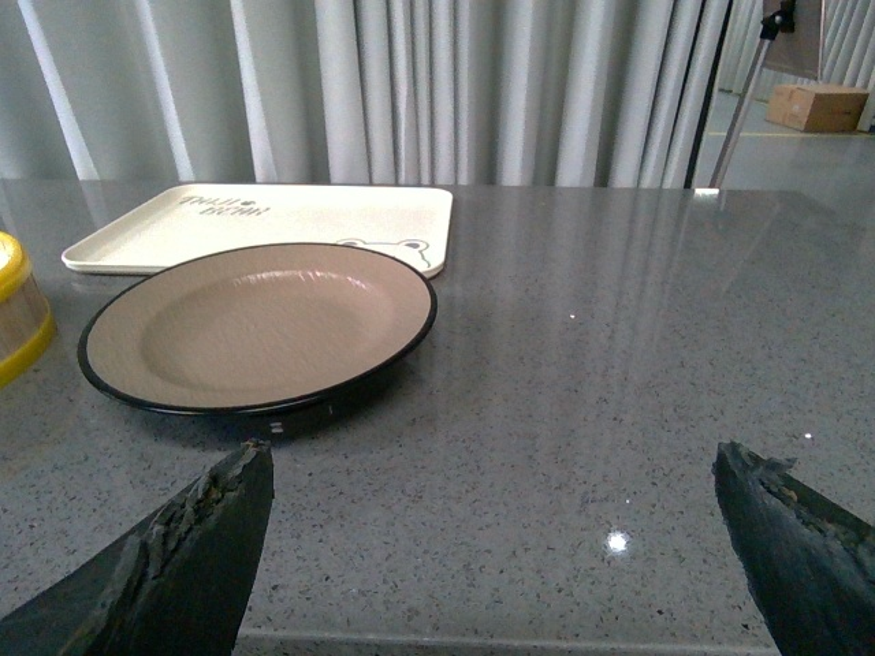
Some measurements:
> Compute the depth of the beige black-rimmed plate seen at (260, 328) in camera coordinates. Give it in cm. Just the number.
39.0
> From the wrist camera view, is the beige black-rimmed plate seen at (260, 328) on the gripper's left side? True or false?
true
